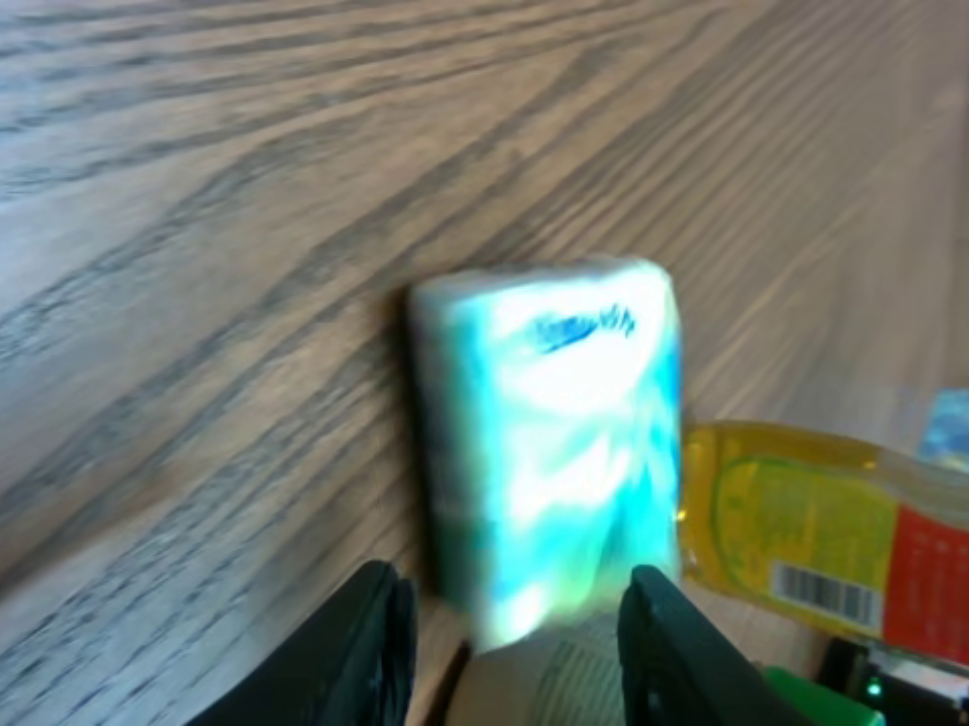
what in-plane offset gets the end effector aligned with the soft teal-and-white Kleenex tissue pack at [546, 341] in the wrist cam view
Use cm. Round it. Spell it out.
Right by one centimetre / up by two centimetres.
If the hand keeps moving straight where it points, how far until the fingertips are level with the soft teal-and-white Kleenex tissue pack? Use cm. Round it. Spell it out.
Five centimetres.
